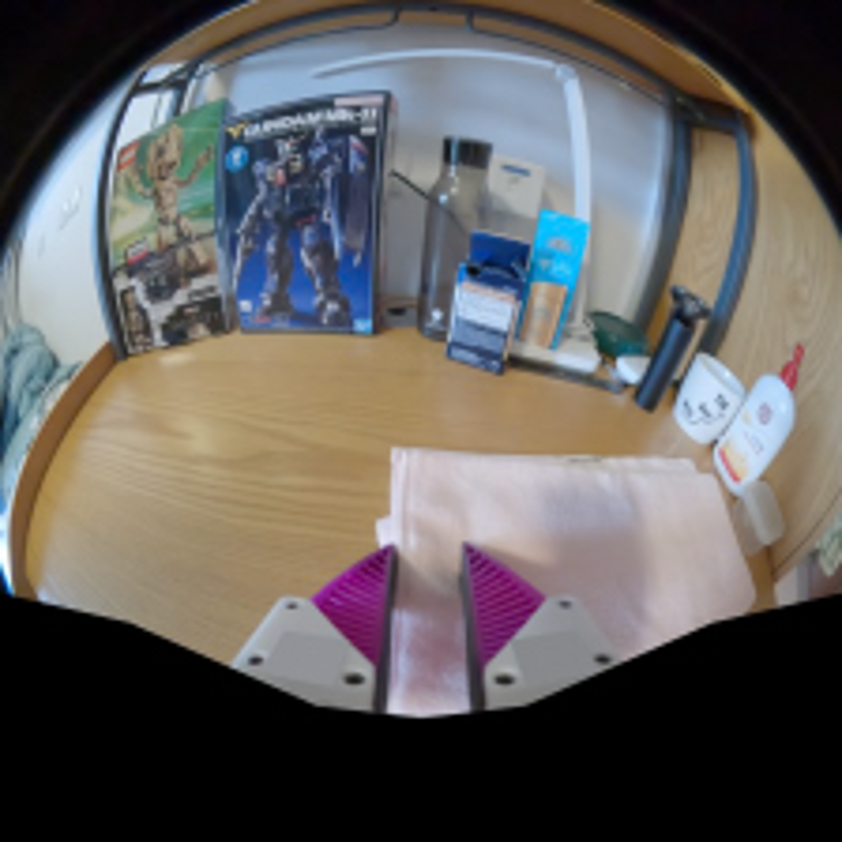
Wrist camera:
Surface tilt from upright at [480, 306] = 1 degree
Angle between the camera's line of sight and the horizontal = 43 degrees
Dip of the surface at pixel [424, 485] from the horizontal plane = 2 degrees
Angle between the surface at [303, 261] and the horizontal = 88 degrees
